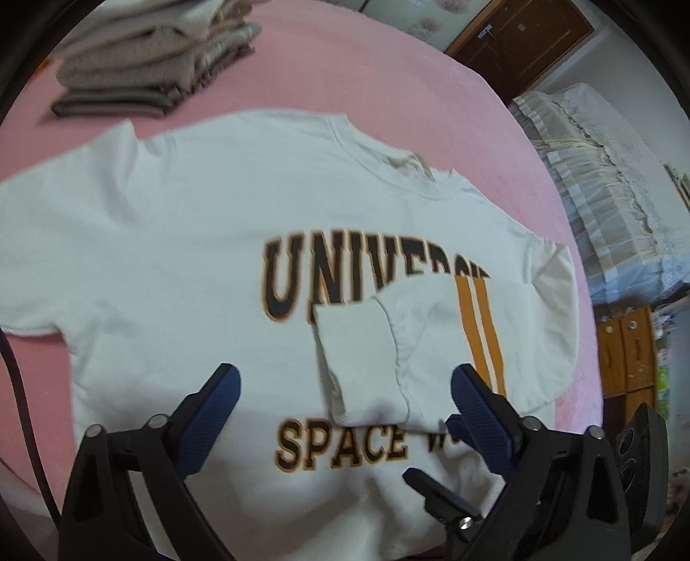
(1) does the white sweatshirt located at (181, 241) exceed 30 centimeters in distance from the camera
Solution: No.
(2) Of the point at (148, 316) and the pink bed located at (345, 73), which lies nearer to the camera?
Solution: The point at (148, 316).
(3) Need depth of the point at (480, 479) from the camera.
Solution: Its depth is about 17.9 centimeters.
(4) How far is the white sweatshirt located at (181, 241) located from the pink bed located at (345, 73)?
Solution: It comes to 39.0 centimeters.
